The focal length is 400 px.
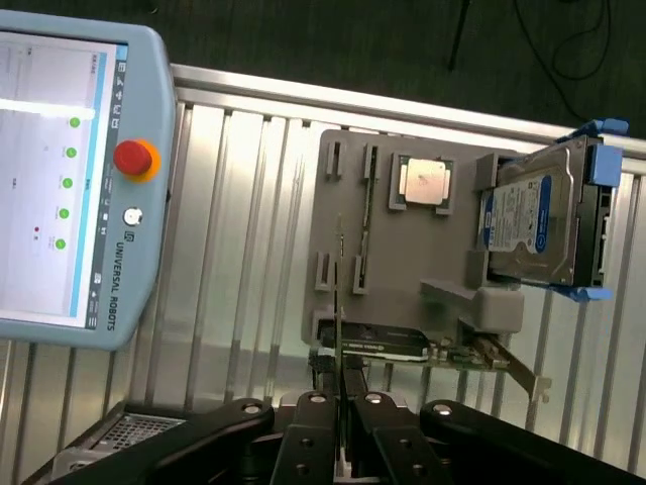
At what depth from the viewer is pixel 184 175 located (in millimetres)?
399

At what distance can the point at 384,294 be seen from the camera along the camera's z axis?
0.398 m

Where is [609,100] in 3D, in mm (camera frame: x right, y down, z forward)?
(952, -486, 1303)

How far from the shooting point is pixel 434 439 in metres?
0.100

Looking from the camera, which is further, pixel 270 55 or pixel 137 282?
pixel 270 55

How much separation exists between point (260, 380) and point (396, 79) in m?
1.118

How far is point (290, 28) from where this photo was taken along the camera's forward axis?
4.043 ft

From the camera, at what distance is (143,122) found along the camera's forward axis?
35.5 centimetres

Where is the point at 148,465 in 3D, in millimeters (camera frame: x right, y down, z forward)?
(-33, 42, 76)

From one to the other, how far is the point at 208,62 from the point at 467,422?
133.4cm

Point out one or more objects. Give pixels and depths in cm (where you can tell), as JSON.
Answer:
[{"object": "teach pendant", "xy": [61, 172], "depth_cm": 36.0}, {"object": "green expansion card", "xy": [404, 349], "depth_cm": 32.8}, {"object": "blue-white label", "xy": [545, 212], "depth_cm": 28.9}, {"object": "ram", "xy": [340, 293]}, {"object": "holder", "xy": [404, 274], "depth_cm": 40.0}]

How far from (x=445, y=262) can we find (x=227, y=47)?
111.4 centimetres

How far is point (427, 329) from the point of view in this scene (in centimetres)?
39.9

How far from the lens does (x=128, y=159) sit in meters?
0.333

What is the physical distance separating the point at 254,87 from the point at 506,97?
114.5 cm

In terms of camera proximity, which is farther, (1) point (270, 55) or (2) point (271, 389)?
(1) point (270, 55)

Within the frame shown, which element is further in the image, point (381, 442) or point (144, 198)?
point (144, 198)

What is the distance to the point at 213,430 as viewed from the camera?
0.089m
